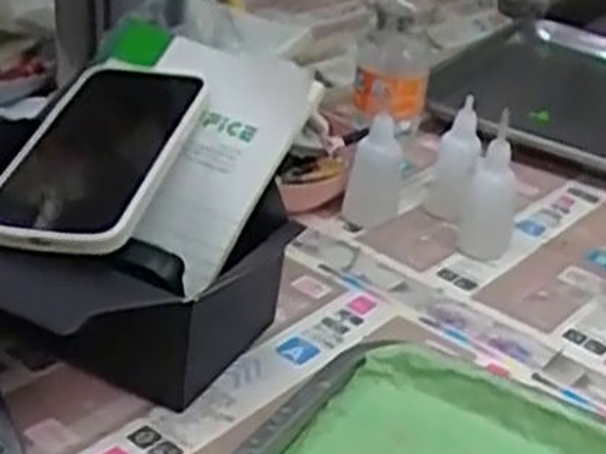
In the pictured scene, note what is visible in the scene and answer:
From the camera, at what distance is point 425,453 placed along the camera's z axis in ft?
1.532

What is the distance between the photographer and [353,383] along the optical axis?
0.496 m

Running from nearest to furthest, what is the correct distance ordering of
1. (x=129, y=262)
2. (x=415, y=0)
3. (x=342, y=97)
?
(x=129, y=262) < (x=415, y=0) < (x=342, y=97)

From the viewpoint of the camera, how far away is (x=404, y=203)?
0.688 m

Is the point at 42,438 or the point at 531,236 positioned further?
the point at 531,236

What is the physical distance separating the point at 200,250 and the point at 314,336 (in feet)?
0.270

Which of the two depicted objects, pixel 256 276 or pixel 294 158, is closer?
pixel 256 276

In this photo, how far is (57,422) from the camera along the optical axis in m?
0.483

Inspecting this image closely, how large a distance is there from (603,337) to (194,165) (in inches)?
10.47

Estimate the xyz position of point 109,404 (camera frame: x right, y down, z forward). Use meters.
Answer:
(-0.096, 0.089, 0.493)

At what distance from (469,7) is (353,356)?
0.646m

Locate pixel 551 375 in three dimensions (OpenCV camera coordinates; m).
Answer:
(0.142, 0.085, 0.534)

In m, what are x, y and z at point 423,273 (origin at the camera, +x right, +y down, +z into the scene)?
(0.079, 0.031, 0.625)

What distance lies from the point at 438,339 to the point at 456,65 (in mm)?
442

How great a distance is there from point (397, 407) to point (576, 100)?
0.570 meters

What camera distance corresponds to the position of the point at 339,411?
19.02 inches

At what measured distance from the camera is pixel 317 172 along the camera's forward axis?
689mm

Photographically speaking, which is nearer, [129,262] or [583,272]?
[129,262]

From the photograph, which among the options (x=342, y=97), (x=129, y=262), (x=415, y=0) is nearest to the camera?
(x=129, y=262)

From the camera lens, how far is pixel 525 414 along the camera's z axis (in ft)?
1.566

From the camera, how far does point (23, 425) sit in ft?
1.571

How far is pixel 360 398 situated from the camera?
0.495m

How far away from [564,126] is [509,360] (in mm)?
475
